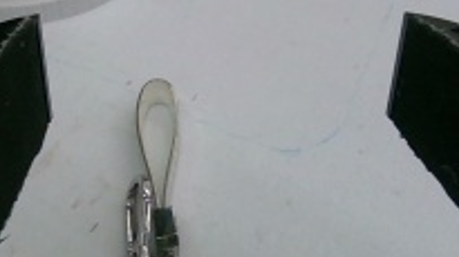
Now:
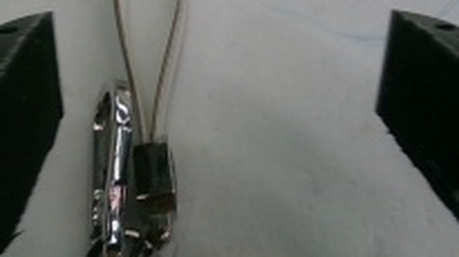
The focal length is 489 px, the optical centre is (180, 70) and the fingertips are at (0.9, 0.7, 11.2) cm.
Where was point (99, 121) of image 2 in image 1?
[130, 200]
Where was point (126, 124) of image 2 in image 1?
[148, 199]
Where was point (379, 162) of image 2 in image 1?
[296, 222]
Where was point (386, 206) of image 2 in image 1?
[301, 246]
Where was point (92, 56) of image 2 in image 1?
[122, 165]
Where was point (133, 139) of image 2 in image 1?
[152, 207]
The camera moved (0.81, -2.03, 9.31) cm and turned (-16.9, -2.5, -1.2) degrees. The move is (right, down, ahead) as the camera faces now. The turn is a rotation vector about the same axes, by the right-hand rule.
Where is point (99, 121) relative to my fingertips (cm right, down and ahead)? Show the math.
In image 1: (130, 200)
Lens distortion: small
With the camera's turn undone = (130, 200) rotated by (16.9, 2.5, 1.2) degrees = (152, 52)
Shift in y = 52 - 121 = -69 px
Pixels from centre = 52 - 70 = -18 px
Depth = (focal length × move down - pixels from centre × move ahead) / shift = (489 × (-2.03) - (-18) × 9.31) / (-69) = (-992.67 - (-167.58)) / (-69) = -825.09 / (-69) = 12.0 cm
Right of the camera = (x - centre x) × depth / focal length = (99 - 180) × 12.0 / 489 = -2.0 cm
Down from the camera = (y - centre y) × depth / focal length = (121 - 70) × 12.0 / 489 = 1.3 cm
From the fingertips = (right, down, depth) - fingertips = (-2.0, 1.3, 12.0) - (0.9, 0.7, 11.2) = (-2.9, 0.6, 0.8) cm
Would closing now pinch that exact spot? maybe
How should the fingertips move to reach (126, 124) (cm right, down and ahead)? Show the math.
In image 1: (148, 199)
Lens distortion: small
With the camera's turn undone = (148, 199) rotated by (16.9, 2.5, 1.2) degrees = (169, 51)
Shift in y = 51 - 124 = -73 px
Pixels from centre = 51 - 70 = -19 px
Depth = (focal length × move down - pixels from centre × move ahead) / shift = (489 × (-2.03) - (-19) × 9.31) / (-73) = (-992.67 - (-176.89)) / (-73) = -815.78 / (-73) = 11.2 cm
Right of the camera = (x - centre x) × depth / focal length = (126 - 180) × 11.2 / 489 = -1.2 cm
Down from the camera = (y - centre y) × depth / focal length = (124 - 70) × 11.2 / 489 = 1.2 cm
From the fingertips = (right, down, depth) - fingertips = (-1.2, 1.2, 11.2) - (0.9, 0.7, 11.2) = (-2.1, 0.5, 0.0) cm
Would closing now pinch that exact spot? maybe
